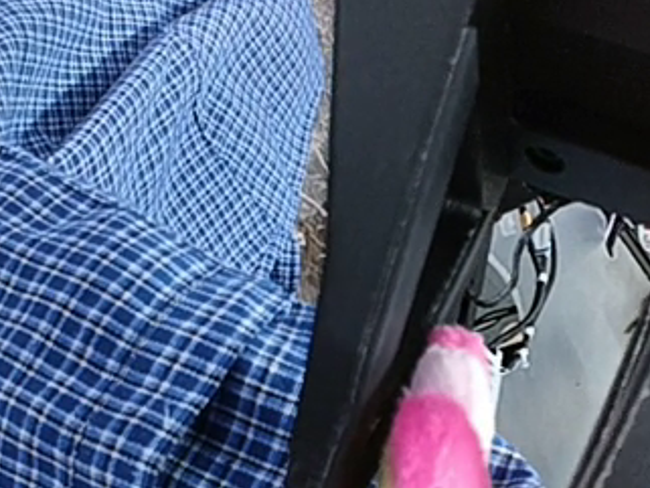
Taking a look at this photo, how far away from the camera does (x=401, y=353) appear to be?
0.271 ft

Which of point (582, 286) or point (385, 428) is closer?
point (385, 428)

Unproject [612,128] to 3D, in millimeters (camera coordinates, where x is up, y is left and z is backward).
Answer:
(20, -47, -108)

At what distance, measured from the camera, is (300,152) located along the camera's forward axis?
0.42m

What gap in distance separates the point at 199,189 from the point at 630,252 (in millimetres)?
672

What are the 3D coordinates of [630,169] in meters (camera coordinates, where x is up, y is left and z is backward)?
(0.013, -0.050, -0.108)

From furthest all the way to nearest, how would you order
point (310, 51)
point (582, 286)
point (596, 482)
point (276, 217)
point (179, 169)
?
point (582, 286) > point (310, 51) > point (276, 217) > point (179, 169) > point (596, 482)

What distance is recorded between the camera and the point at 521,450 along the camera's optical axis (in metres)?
0.51

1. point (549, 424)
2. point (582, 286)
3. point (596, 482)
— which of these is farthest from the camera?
point (582, 286)

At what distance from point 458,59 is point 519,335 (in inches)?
20.21

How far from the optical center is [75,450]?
0.450 feet

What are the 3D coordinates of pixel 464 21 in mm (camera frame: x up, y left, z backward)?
(26, -16, -76)

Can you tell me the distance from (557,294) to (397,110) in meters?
0.61

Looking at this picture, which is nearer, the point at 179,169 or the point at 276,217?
the point at 179,169

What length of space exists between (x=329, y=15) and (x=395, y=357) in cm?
50.7

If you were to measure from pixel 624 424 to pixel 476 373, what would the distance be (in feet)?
0.07

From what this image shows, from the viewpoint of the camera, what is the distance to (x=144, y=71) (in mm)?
306

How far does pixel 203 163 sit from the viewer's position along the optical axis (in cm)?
34.6

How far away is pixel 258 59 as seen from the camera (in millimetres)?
380

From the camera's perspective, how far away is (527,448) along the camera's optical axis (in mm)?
519

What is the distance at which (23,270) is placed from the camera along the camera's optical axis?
0.16 m

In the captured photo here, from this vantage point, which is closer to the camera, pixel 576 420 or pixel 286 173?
pixel 286 173
